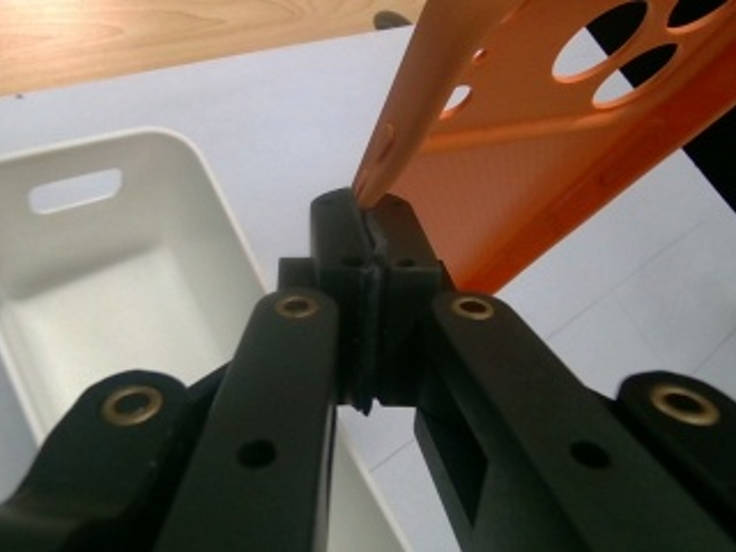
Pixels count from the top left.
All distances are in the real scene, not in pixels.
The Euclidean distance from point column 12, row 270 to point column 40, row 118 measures 11.4 centimetres.
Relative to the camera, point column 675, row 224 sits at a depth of 52.2 centimetres.
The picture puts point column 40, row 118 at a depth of 28.3 centimetres.
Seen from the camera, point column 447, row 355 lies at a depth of 7.4 centimetres.
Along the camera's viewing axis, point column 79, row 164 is 20.0 centimetres out.
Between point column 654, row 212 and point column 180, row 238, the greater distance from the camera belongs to point column 654, row 212.
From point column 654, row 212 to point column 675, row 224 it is 2.7 centimetres.
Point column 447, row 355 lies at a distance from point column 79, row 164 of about 19.2 centimetres.
